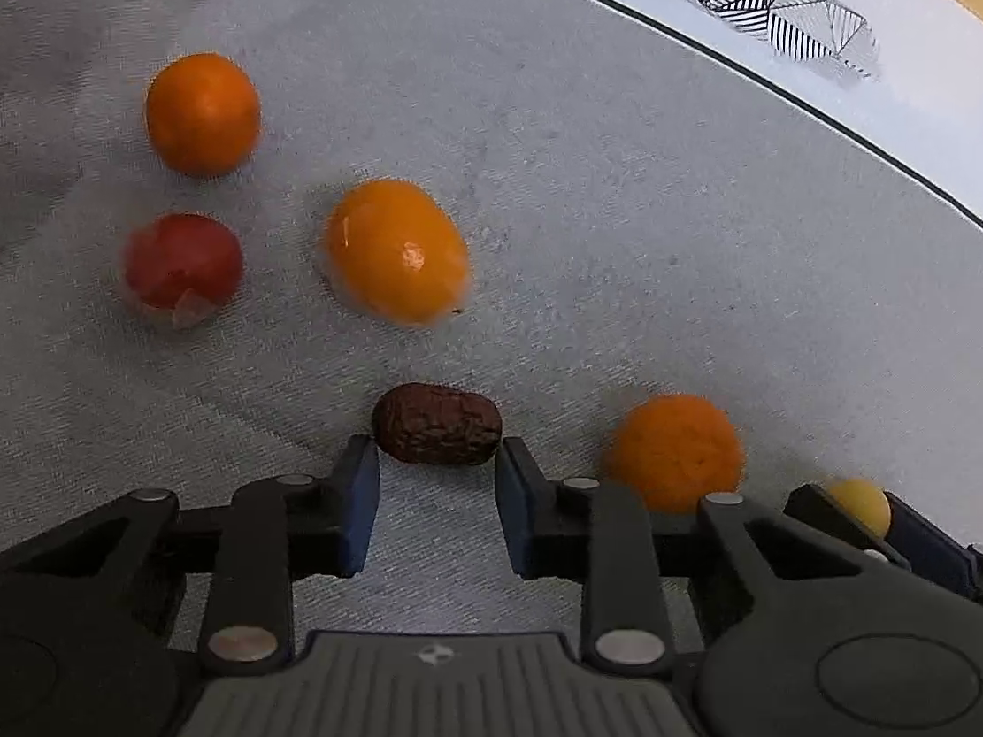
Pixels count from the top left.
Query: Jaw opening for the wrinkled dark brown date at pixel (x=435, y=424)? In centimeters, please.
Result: About 2.1 centimeters
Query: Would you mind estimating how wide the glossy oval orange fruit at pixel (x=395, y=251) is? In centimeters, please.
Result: About 4.2 centimeters
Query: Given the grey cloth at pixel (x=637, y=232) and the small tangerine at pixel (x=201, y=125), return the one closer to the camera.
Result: The small tangerine
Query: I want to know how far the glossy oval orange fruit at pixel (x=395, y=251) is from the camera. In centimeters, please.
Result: About 17.0 centimeters
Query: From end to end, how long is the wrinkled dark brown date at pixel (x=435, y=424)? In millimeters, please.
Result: About 34 millimeters
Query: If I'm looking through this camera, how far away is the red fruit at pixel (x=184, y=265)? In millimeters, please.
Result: About 165 millimeters
